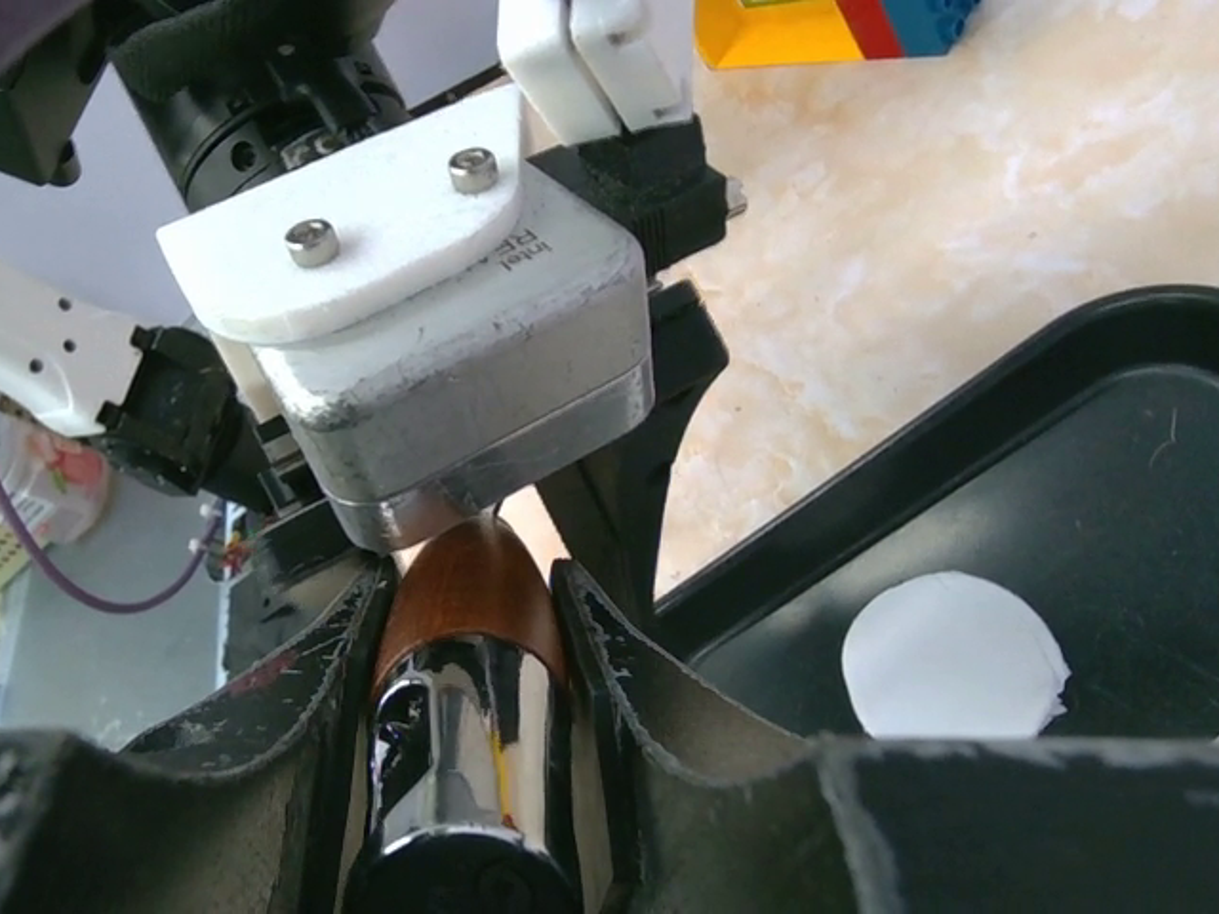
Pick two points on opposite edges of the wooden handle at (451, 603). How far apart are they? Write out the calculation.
True span ≈ 2.2 cm
Opposite edges: (393, 606), (549, 599)
Span in the image = √((549 − 393)² + (606 − 599)²) = 156 px
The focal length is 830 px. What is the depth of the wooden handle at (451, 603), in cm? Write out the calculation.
Distance from the camera = focal length × true span / span in the image = 830 × 2.2 / 156 = 11.7 cm
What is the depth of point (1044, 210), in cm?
30.1
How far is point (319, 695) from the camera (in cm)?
8.5
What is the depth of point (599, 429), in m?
0.10
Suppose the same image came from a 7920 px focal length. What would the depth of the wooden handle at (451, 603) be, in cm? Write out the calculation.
Distance from the camera = focal length × true span / span in the image = 7920 × 2.2 / 156 = 111.7 cm
